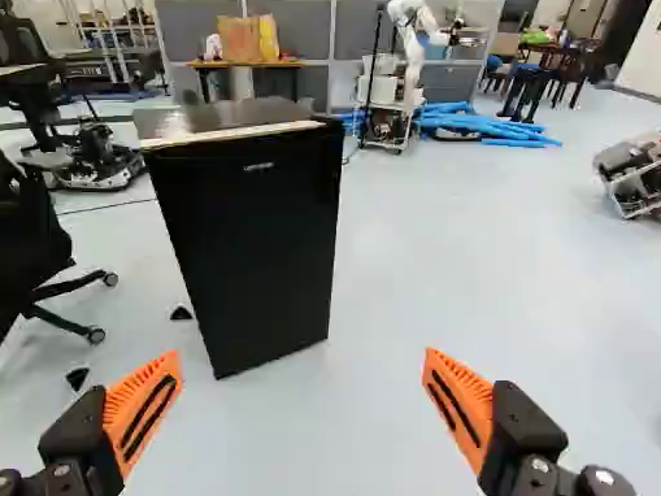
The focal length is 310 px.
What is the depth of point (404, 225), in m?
1.913
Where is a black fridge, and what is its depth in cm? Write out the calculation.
Location: (249, 251)
Edge pixels: (179, 266), (335, 230)
Span in the image = √((335 − 179)² + (266 − 230)²) = 160 px
Actual span ≈ 43.7 cm
Distance from the camera = focal length × actual span ÷ span in the image = 310 × 43.7 ÷ 160 = 84.7 cm
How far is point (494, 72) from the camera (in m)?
3.866
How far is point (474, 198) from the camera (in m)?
2.208
